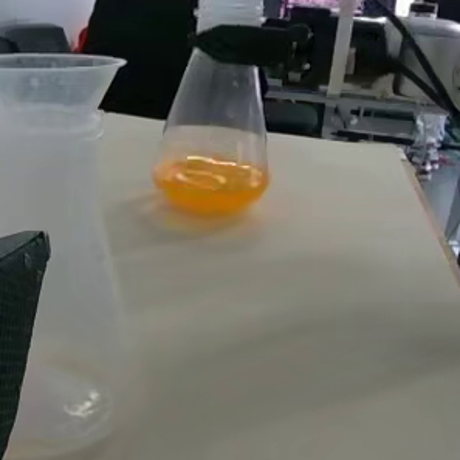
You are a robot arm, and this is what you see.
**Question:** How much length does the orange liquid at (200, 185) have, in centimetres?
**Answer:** around 8.0cm

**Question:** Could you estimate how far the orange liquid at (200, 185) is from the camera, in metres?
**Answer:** Somewhere near 0.451m.

